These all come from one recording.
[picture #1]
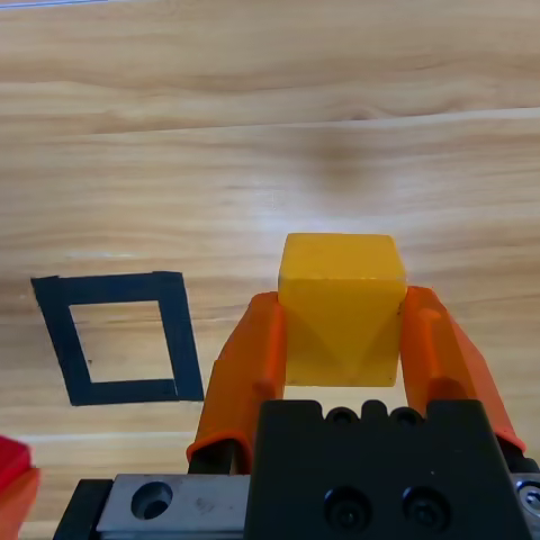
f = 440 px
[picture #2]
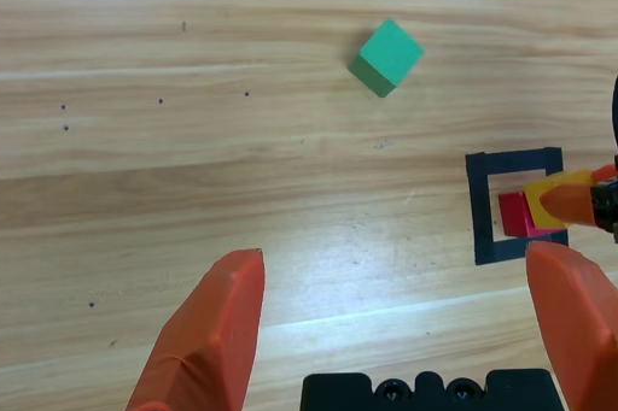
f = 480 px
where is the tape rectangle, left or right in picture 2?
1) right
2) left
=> 1
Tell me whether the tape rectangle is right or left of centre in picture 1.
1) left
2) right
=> 1
